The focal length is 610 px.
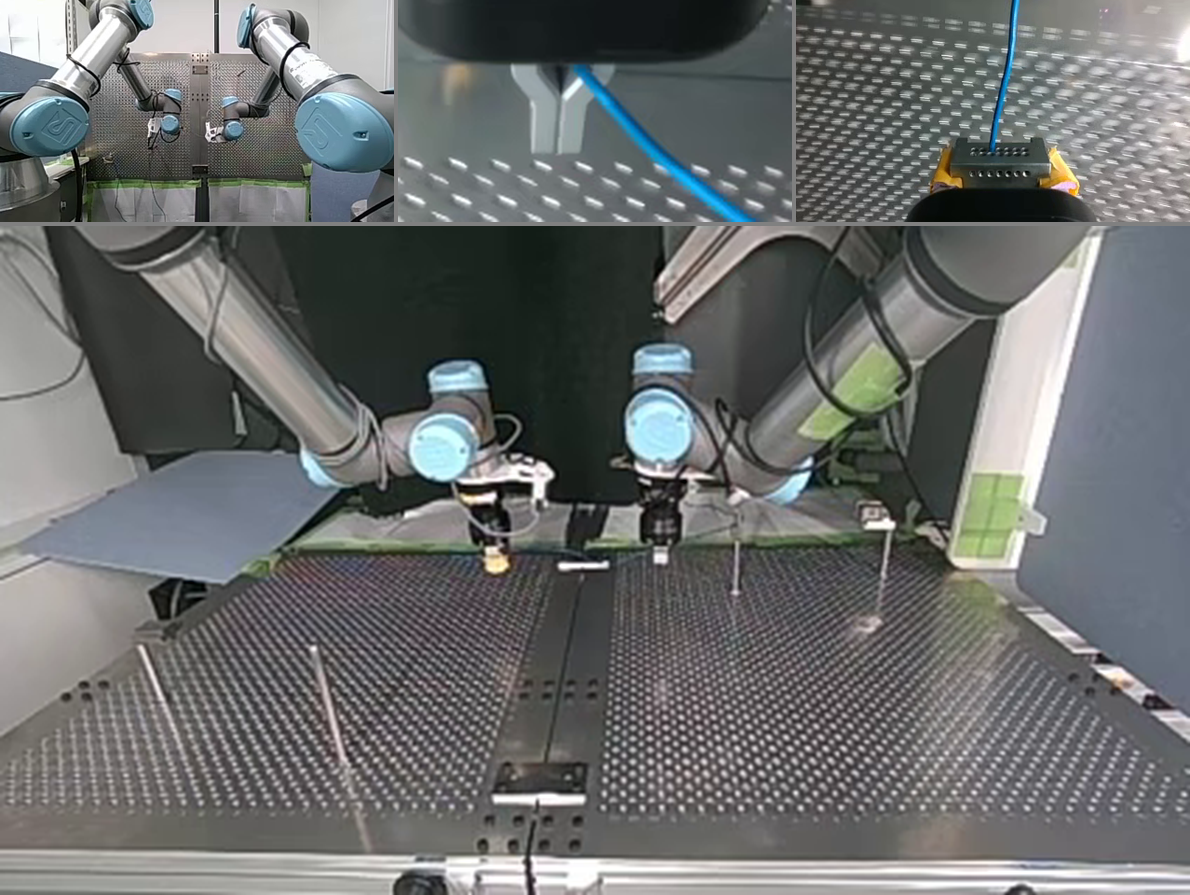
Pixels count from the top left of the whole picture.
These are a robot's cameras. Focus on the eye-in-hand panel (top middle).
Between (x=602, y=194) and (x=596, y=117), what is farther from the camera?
(x=596, y=117)

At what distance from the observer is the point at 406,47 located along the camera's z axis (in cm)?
31.6

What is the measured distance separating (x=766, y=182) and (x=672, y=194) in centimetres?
5.4

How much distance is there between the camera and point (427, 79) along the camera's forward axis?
30.4cm

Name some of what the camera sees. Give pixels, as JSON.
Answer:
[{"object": "blue cable", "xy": [724, 213]}]

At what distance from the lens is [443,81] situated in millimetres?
306

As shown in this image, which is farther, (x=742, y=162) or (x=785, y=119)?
(x=785, y=119)

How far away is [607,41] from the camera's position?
3.49 inches

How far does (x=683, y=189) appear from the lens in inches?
11.83

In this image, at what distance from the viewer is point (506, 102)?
30.8cm

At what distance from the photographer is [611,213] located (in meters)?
0.28

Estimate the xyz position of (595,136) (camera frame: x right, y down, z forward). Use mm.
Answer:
(0, 13, 309)

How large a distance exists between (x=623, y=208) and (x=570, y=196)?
0.02 metres

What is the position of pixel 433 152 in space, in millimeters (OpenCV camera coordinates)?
(-74, 19, 274)

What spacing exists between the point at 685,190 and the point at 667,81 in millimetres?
76

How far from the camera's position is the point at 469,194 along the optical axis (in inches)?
10.37

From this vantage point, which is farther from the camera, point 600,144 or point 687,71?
point 687,71
